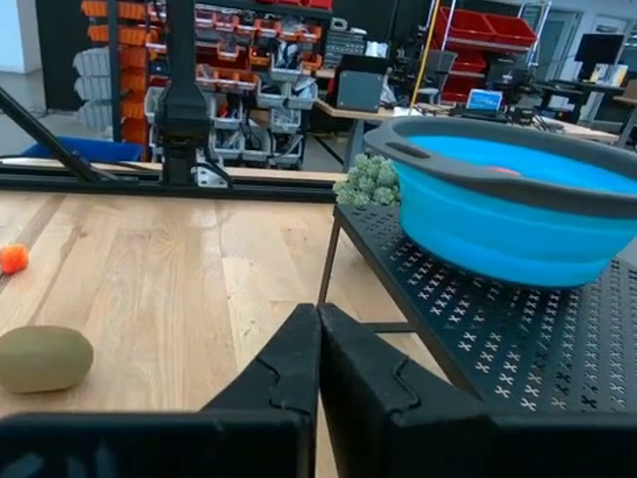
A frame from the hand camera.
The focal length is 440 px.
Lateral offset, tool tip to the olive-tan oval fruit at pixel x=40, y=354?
left: 18.3 cm
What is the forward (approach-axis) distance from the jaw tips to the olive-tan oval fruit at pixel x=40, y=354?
roughly 18.0 cm
